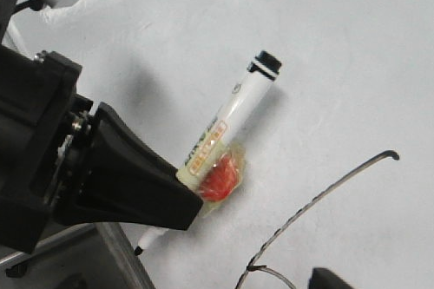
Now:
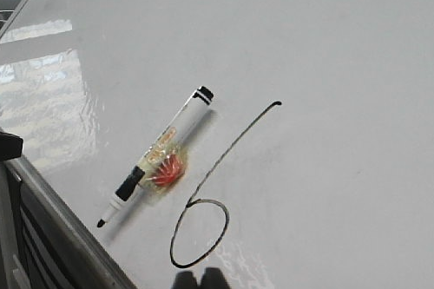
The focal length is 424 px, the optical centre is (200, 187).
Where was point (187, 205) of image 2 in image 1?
[249, 267]
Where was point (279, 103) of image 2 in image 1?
[395, 156]
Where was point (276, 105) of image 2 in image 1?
[389, 157]
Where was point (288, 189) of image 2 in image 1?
out of view
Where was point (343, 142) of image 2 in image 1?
out of view
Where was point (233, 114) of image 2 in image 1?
[317, 147]
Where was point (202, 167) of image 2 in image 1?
[269, 217]
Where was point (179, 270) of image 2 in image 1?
out of view
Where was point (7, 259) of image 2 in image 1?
hidden
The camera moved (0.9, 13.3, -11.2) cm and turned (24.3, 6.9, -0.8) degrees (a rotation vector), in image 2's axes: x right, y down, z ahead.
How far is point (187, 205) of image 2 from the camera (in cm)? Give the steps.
In image 1: (249, 267)
Lens distortion: small
Corrected for the turn = (249, 267) rotated by (-24.3, -6.9, 0.8) degrees = (199, 483)
Disparity in y = 483 - 205 = 278 px
Pixels from centre = 483 - 187 = 296 px
Depth = (focal length * move down - pixels from centre * move ahead) / disparity = (424 * 13.3 - 296 * (-11.2)) / 278 = (5639.2 - (-3315.2)) / 278 = 8954.4 / 278 = 32.2 cm
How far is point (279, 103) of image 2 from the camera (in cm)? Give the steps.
In image 1: (395, 156)
Lens distortion: small
Corrected for the turn = (395, 156) rotated by (-24.3, -6.9, 0.8) degrees = (344, 342)
Disparity in y = 342 - 103 = 239 px
Pixels from centre = 342 - 187 = 155 px
Depth = (focal length * move down - pixels from centre * move ahead) / disparity = (424 * 13.3 - 155 * (-11.2)) / 239 = (5639.2 - (-1736)) / 239 = 7375.2 / 239 = 30.9 cm
